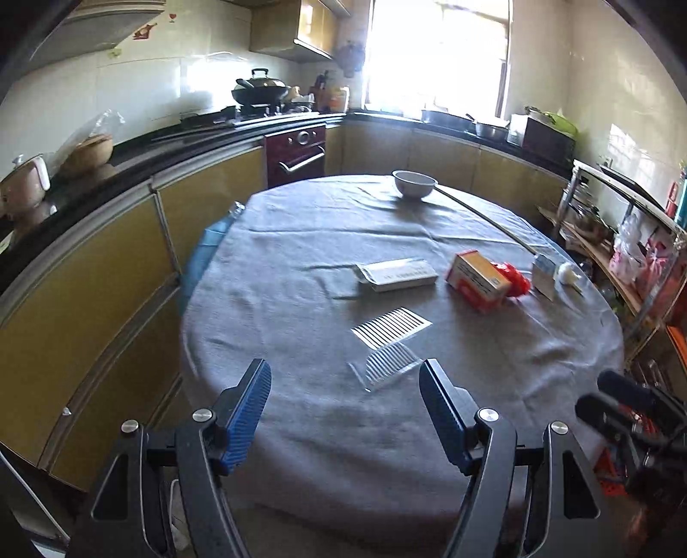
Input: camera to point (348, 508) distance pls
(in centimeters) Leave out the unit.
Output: 15.4
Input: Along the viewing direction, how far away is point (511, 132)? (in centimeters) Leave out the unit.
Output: 139.2
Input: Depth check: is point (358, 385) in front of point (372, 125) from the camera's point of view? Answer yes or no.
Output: yes
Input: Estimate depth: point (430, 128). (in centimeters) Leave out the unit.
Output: 131.9
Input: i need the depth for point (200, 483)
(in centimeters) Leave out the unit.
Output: 4.6
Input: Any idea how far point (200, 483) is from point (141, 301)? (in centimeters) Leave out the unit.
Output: 51.3
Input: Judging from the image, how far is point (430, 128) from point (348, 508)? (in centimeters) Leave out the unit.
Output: 174.0
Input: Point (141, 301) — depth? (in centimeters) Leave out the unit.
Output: 40.9
